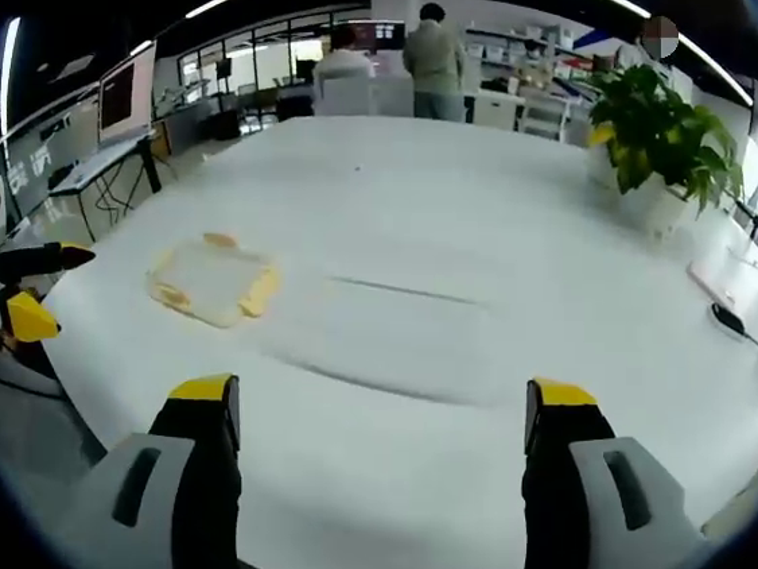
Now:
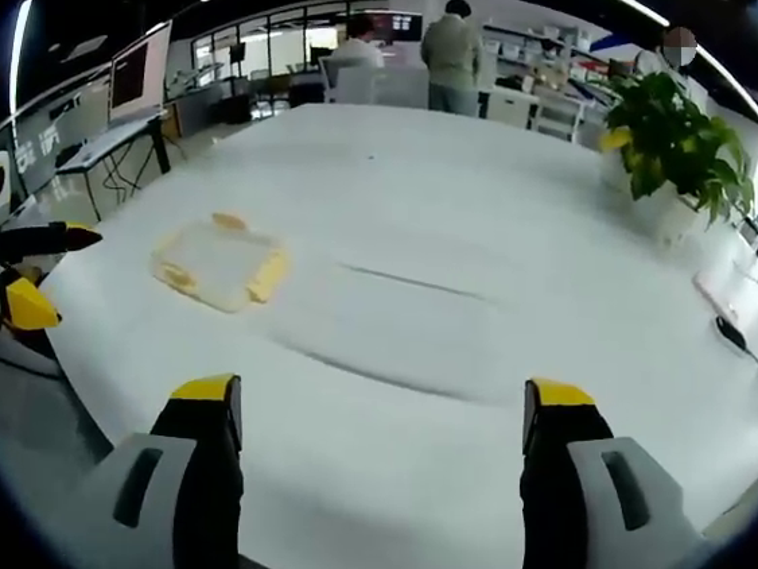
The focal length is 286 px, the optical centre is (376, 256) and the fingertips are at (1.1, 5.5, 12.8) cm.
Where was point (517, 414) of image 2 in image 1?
[517, 415]
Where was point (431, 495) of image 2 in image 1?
[432, 499]
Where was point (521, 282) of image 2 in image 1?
[511, 285]
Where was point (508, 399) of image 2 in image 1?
[502, 402]
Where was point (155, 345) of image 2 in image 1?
[153, 362]
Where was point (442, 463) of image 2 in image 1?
[441, 467]
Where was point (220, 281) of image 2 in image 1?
[213, 298]
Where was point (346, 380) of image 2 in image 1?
[343, 391]
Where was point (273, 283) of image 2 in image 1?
[265, 298]
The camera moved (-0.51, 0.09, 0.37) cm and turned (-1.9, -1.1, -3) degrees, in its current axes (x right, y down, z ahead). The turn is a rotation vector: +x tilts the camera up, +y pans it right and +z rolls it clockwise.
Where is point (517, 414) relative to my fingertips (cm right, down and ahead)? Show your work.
Same point in image 1: (517, 415)
Lens distortion: too large to triangulate
Depth ≈ 17.5 cm
Right of the camera ≈ 10.8 cm
Down from the camera ≈ 12.1 cm
From the fingertips = (right, down, depth) - fingertips = (10.8, 12.1, 17.5) - (1.1, 5.5, 12.8) = (9.7, 6.6, 4.7) cm
If I closed now, would that point be between the fingertips? no
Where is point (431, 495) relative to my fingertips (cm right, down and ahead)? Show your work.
Same point in image 1: (432, 499)
Lens distortion: too large to triangulate
Depth ≈ 13.4 cm
Right of the camera ≈ 3.5 cm
Down from the camera ≈ 15.4 cm
From the fingertips = (right, down, depth) - fingertips = (3.5, 15.4, 13.4) - (1.1, 5.5, 12.8) = (2.4, 9.9, 0.6) cm
If I closed now, would that point be between the fingertips? no
